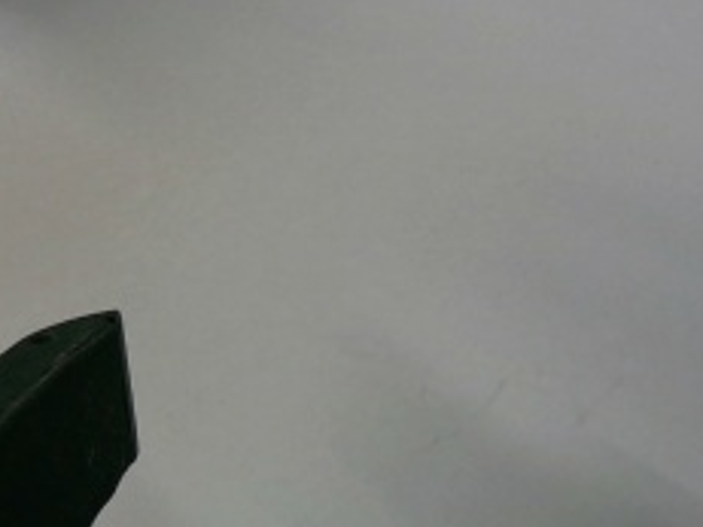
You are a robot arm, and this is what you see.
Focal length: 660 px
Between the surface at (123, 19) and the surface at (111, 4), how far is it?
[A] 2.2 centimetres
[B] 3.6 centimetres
[A] 2.2 centimetres
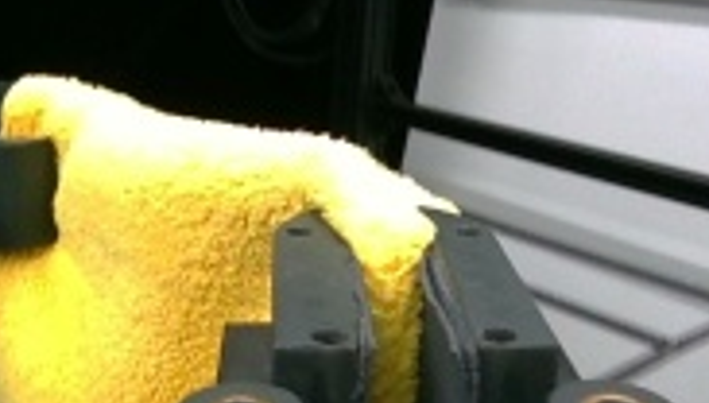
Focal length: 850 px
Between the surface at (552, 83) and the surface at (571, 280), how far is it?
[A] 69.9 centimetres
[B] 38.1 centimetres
[B] 38.1 centimetres
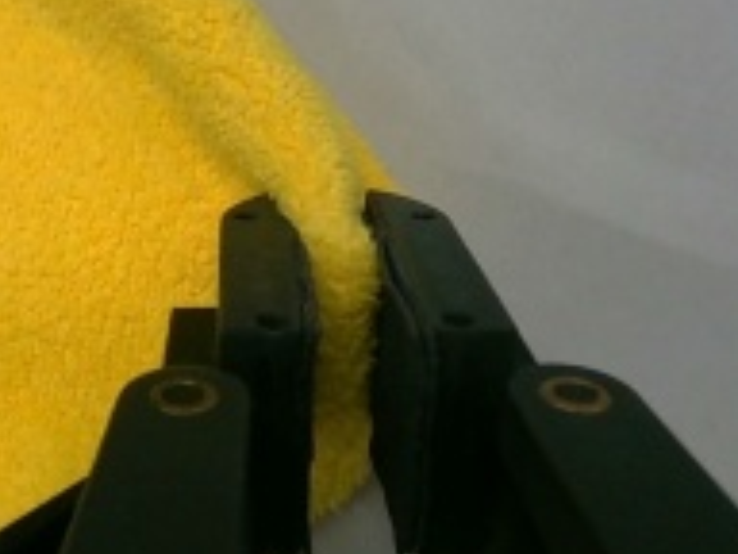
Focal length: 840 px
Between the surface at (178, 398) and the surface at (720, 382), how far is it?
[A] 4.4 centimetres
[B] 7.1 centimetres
[B] 7.1 centimetres
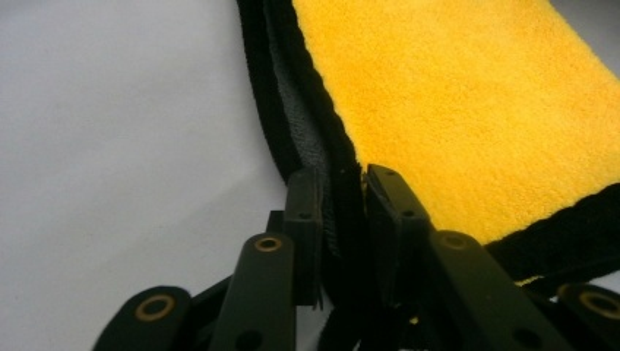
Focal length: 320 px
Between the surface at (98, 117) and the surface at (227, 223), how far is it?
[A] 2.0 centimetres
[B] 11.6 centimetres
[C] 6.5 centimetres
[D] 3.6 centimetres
[C] 6.5 centimetres
